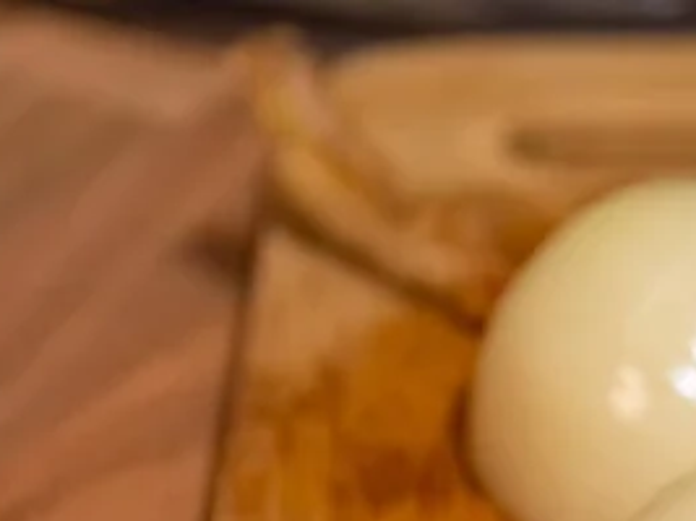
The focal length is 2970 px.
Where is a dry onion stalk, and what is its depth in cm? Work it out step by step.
Position in the image: (374, 194)
Opposite edges: (235, 63), (501, 290)
Span in the image = √((501 - 235)² + (290 - 63)²) = 350 px
True span ≈ 6.1 cm
Distance = focal length · true span / span in the image = 2970 · 6.1 / 350 = 51.8 cm
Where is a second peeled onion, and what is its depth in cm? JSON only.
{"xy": [676, 347], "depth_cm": 45.1}
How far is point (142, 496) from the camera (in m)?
0.49
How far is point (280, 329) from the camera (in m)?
0.51
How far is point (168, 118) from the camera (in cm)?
58.3
